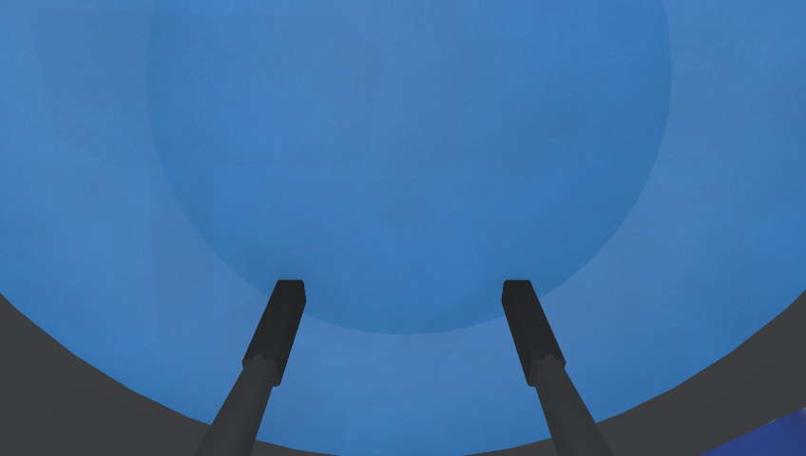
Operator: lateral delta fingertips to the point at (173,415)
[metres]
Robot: Just about 0.094 meters left.
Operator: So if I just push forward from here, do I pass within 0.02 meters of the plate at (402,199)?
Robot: no
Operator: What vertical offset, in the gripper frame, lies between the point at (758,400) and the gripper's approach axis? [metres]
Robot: It's 0.066 meters down.
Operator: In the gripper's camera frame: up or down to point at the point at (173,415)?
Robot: Move down in the image.
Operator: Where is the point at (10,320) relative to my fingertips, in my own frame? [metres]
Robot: 0.134 meters left, 0.017 meters down and 0.005 meters forward in the gripper frame.
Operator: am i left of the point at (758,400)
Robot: yes
